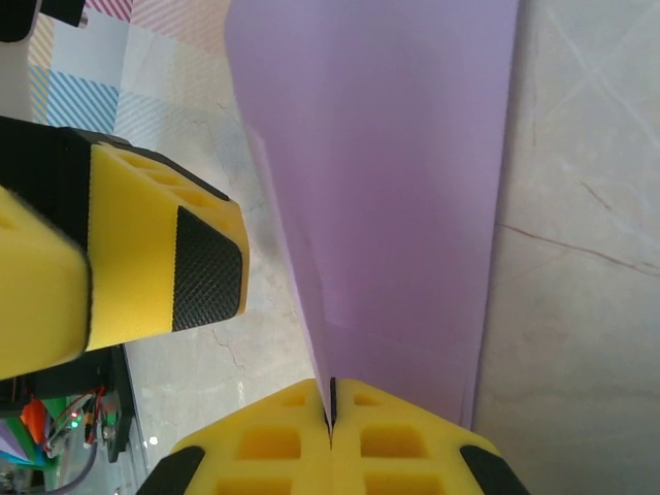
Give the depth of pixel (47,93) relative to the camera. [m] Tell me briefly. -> The distance between the lens and pixel (47,93) is 0.518 m.
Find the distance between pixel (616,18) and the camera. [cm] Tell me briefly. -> Seen from the camera, pixel (616,18) lies at a depth of 6.7 cm.
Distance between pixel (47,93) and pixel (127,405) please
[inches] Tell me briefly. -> The real-world distance between pixel (47,93) and pixel (127,405) is approximately 16.8 in.
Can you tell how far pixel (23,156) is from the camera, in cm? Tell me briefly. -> Relative to the camera, pixel (23,156) sits at a depth of 11.0 cm.
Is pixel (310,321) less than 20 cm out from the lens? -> yes
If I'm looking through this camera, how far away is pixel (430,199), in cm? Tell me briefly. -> From the lens, pixel (430,199) is about 9.5 cm away.
